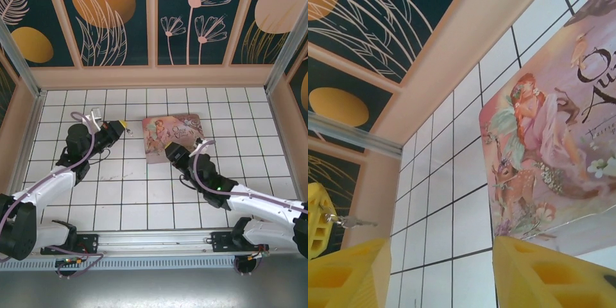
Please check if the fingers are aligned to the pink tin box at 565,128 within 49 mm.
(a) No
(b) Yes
a
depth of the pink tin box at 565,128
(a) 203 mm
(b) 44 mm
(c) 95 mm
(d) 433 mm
a
